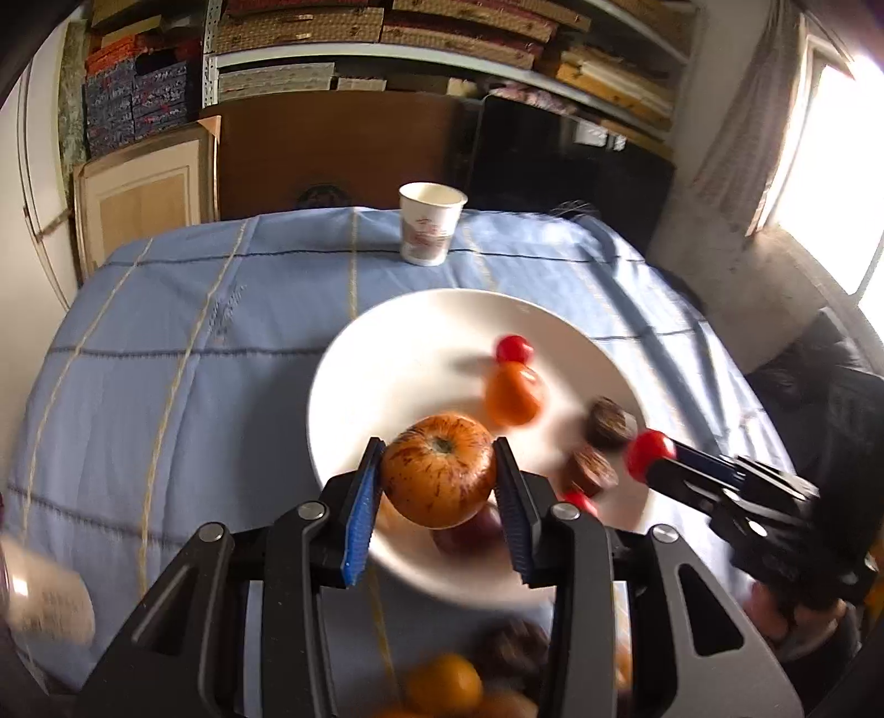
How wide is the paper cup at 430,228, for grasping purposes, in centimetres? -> 6.2
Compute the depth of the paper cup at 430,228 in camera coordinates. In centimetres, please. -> 34.3
